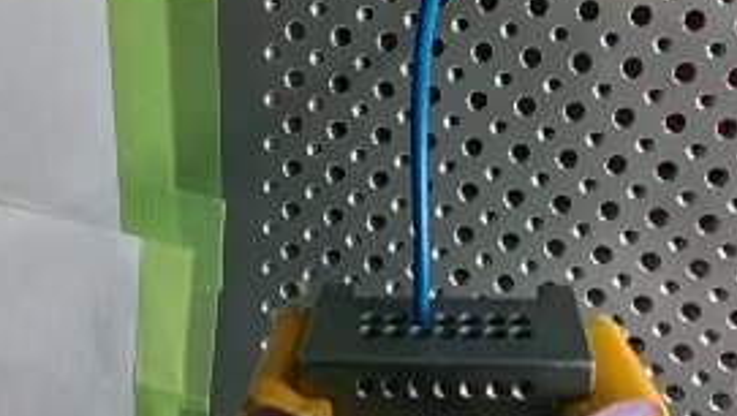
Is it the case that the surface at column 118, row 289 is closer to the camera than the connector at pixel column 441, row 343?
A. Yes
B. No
B.
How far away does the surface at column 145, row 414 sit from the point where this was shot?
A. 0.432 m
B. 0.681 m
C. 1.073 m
A.
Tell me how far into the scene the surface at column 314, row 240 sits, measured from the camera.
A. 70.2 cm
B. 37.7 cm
B.
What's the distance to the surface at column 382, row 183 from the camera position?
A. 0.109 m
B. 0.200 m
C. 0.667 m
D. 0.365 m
D.
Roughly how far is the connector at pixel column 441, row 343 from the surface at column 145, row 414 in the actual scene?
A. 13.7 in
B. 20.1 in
A.
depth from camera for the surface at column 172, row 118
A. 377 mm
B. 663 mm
A.
